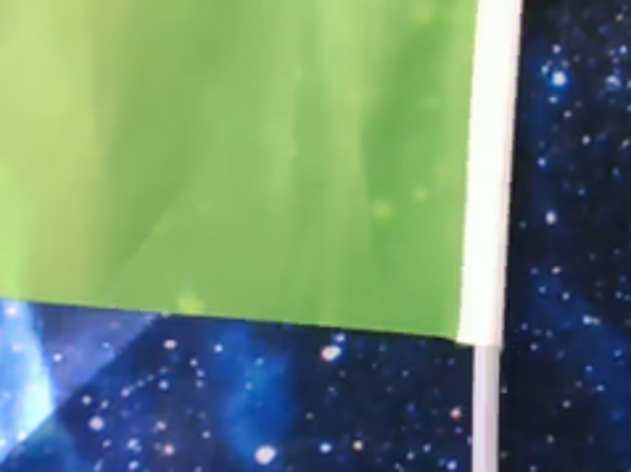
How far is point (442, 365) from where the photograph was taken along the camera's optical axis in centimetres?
25.3

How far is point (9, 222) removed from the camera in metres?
0.264

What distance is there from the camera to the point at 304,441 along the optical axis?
0.842 ft

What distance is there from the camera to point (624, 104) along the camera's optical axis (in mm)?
247

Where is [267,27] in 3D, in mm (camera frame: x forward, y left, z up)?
(256, 9, 43)

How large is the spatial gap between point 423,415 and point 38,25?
11.4 cm

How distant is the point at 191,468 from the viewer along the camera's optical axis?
26.0 centimetres

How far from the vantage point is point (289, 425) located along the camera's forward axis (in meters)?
0.257

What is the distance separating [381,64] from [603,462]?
9.7cm

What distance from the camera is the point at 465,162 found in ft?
0.824

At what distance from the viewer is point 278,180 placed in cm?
25.7

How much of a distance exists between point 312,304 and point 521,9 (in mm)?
76

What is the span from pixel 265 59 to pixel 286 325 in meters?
0.056

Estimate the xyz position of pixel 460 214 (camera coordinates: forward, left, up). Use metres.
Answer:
(0.251, -0.030, 0.005)

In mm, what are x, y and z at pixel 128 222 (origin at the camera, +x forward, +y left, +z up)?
(261, 39, 3)

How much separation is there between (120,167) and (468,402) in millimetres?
88

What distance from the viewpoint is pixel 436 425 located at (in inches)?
9.94

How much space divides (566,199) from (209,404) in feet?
0.288
